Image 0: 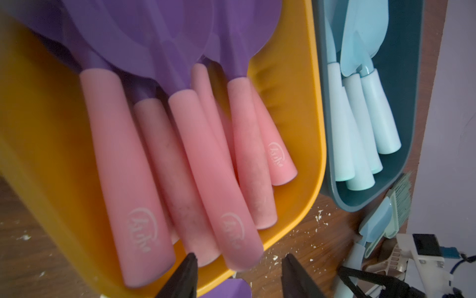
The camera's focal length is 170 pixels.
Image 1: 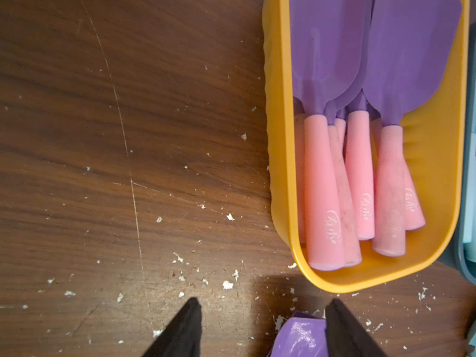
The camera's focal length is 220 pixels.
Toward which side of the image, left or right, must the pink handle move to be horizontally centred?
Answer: left
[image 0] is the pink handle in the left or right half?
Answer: left
